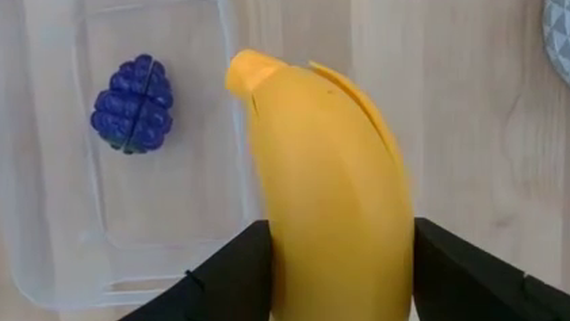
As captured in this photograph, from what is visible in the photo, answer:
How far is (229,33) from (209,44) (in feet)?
0.053

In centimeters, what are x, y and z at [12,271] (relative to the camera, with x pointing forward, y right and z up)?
(34.7, -21.3, -8.7)

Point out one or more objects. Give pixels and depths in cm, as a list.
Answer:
- yellow banana (329, 207): 8.8 cm

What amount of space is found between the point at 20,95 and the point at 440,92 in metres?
0.303

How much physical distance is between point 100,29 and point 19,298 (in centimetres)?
22.0

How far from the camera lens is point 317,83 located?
0.315 feet

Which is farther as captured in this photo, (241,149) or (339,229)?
(241,149)

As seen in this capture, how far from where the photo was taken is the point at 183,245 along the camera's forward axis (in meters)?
0.329

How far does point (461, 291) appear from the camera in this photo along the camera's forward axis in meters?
0.076

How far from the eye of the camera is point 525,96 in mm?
290

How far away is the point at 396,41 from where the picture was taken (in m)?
0.295

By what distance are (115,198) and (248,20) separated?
0.533 ft

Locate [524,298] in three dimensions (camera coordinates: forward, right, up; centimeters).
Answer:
(6.4, 3.6, -2.1)

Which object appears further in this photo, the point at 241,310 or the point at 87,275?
the point at 87,275

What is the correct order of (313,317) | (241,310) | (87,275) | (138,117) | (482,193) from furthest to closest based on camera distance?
1. (87,275)
2. (482,193)
3. (138,117)
4. (313,317)
5. (241,310)

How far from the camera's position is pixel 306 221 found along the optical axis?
0.089 meters

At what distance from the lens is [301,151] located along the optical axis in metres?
0.090

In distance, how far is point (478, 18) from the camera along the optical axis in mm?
288
